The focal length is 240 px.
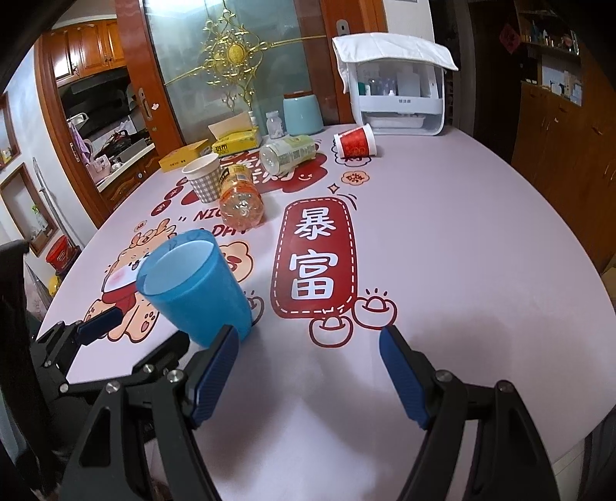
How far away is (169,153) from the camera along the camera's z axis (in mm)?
693

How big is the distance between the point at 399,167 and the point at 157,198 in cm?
59.5

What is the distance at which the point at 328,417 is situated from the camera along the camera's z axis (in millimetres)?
154

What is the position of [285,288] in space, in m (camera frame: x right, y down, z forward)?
(-0.024, 0.024, 0.249)

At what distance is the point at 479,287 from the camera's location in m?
0.205

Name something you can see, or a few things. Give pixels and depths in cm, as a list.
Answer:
- blue cup (196, 285): 14.3 cm

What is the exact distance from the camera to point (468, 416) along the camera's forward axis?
5.9cm

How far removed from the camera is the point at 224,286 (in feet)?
0.546

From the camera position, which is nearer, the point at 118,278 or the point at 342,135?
the point at 118,278

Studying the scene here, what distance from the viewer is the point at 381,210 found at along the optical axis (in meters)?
0.315

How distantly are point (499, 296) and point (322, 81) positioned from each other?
30.43 inches

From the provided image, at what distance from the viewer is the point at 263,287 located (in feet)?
0.834

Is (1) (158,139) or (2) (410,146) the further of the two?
(1) (158,139)

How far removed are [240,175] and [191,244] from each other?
205 millimetres

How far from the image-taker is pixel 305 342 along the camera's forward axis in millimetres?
202

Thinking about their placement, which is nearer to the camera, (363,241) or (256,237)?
(363,241)

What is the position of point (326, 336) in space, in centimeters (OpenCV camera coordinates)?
(1.6, 6.3, 20.4)

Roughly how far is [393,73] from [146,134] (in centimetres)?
204.2
